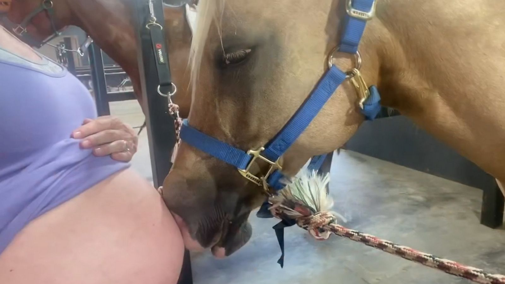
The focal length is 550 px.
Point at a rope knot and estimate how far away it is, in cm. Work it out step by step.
Position in the image: (317, 224)
Opposite edges: (296, 223), (335, 222)
Size in the image = √((335 - 296)² + (223 - 222)²) = 39 px
True size ≈ 6.5 cm
Distance = focal length · true size / size in the image = 550 · 6.5 / 39 = 91.7 cm
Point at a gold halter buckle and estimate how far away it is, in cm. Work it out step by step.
Position in the image: (264, 176)
Opposite edges: (245, 177), (279, 158)
Size in the image = √((279 - 245)² + (177 - 158)²) = 39 px
True size ≈ 6.2 cm
Distance = focal length · true size / size in the image = 550 · 6.2 / 39 = 87.4 cm
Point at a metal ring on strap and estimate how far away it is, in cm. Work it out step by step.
Position in the image: (356, 59)
Opposite edges: (329, 56), (360, 68)
Size in the image = √((360 - 329)² + (68 - 56)²) = 33 px
True size ≈ 4.9 cm
Distance = focal length · true size / size in the image = 550 · 4.9 / 33 = 81.7 cm
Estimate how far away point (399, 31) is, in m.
0.78
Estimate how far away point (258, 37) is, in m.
0.80
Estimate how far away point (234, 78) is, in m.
0.82
